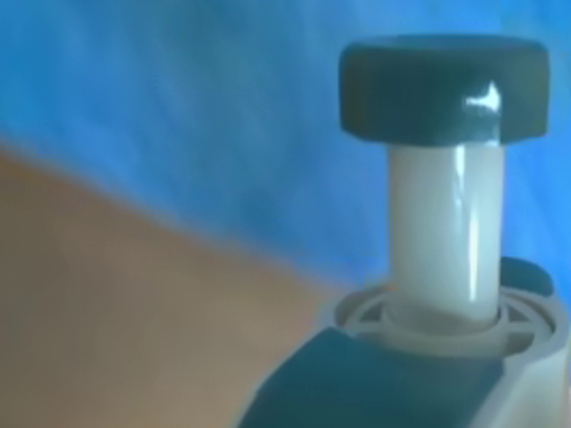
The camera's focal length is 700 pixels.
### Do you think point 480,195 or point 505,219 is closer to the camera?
point 480,195

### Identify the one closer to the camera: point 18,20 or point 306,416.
point 306,416

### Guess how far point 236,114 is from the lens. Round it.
26 cm

